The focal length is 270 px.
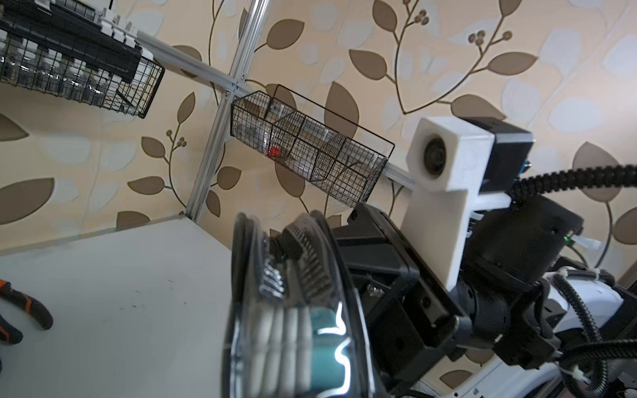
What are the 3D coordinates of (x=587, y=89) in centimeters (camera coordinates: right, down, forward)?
(51.7, -19.8, 55.6)

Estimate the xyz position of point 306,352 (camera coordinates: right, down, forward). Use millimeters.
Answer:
(-3, 35, 65)

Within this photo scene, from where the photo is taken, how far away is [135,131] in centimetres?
60.6

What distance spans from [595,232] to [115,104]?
893 millimetres

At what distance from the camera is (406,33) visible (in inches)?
25.63

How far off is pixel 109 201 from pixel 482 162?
2.468ft

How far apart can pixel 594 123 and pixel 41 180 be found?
106.1 cm

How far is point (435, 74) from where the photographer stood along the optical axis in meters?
0.64

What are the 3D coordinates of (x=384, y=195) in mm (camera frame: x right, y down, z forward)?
(165, -6, 693)

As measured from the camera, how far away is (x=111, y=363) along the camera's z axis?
38.4 centimetres

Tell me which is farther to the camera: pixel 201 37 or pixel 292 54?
pixel 292 54

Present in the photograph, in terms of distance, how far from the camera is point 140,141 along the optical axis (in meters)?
0.63

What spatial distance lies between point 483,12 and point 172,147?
78.6 cm

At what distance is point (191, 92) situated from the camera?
2.282 feet

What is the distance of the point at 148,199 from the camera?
0.72m

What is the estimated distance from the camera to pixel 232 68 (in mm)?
775

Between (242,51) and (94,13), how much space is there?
480 mm

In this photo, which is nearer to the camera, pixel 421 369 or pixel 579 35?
pixel 421 369

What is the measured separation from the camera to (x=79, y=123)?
500 millimetres

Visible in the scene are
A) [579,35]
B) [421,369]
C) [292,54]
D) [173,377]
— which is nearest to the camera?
[421,369]

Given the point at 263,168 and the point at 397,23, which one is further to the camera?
the point at 263,168

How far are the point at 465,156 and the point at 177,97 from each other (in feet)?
2.31

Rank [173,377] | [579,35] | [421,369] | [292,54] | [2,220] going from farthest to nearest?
[292,54], [579,35], [2,220], [173,377], [421,369]
